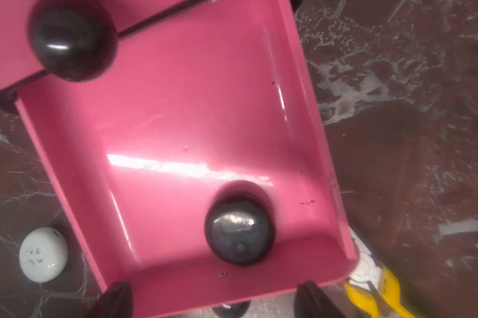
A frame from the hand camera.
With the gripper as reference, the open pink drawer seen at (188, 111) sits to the left.
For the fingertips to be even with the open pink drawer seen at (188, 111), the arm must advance 10.8cm.
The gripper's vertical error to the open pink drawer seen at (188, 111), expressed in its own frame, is 2.8cm up.
